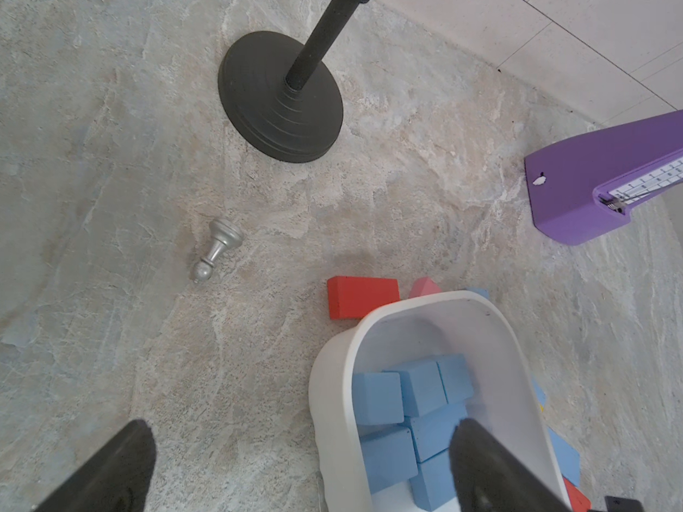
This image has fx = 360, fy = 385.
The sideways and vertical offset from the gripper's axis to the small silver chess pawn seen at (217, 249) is 2.2 inches left and 1.2 inches down.
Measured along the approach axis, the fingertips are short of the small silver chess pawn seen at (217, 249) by 5.5 inches.
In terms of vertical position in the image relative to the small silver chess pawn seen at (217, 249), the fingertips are further down.
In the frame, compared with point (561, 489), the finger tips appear higher.
